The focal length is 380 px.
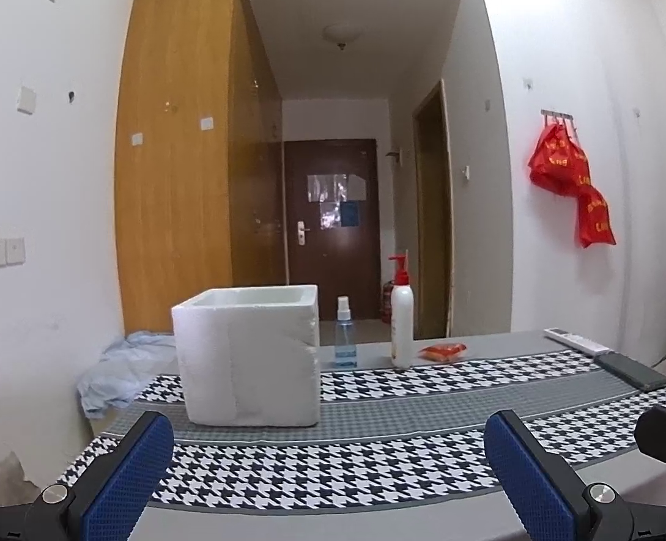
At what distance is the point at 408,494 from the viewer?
30.5 centimetres

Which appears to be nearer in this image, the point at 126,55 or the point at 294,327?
the point at 294,327

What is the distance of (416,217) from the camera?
10.489ft

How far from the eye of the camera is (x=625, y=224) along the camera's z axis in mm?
1578

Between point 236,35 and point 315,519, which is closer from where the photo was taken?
point 315,519

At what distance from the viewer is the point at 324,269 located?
419.4 cm

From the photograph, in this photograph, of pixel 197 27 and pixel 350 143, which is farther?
pixel 350 143

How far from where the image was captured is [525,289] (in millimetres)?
1590

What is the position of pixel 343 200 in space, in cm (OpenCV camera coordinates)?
(11.6, -78.1, 414.0)

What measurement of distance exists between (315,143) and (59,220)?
10.761ft

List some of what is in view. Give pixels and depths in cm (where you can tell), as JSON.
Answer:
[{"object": "crumpled pale blue cloth", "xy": [120, 370], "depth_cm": 128.2}, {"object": "white remote", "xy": [577, 340], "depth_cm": 68.0}, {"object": "flat red packet", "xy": [442, 351], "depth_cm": 67.3}, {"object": "white square foam box", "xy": [251, 357], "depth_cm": 44.0}, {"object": "small clear blue spray bottle", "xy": [344, 333]}, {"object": "dark phone", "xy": [630, 371], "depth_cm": 49.0}]

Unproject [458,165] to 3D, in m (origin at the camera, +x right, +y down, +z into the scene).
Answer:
(0.777, -0.657, 2.188)

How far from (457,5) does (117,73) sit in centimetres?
195.7

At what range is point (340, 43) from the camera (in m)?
2.68

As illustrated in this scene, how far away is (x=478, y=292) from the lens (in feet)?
6.51

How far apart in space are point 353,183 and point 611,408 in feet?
12.80

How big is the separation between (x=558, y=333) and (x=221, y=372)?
28.59 inches

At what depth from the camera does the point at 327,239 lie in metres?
4.17
